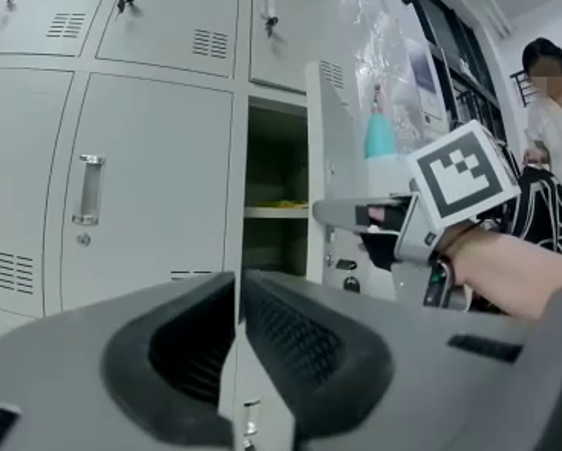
* **farther one between the open locker at column 276, row 183 and the spot at column 172, row 40:** the open locker at column 276, row 183
* **farther one between the spot at column 268, row 51 and the spot at column 446, row 226:** the spot at column 268, row 51
* **farther one between the spot at column 199, row 25 and the spot at column 423, row 75:** the spot at column 423, row 75
* **farther one between the spot at column 166, row 105 and the spot at column 420, row 60:** the spot at column 420, row 60
* **Euclidean distance the open locker at column 276, row 183 to the spot at column 420, row 60:** 1.833 m
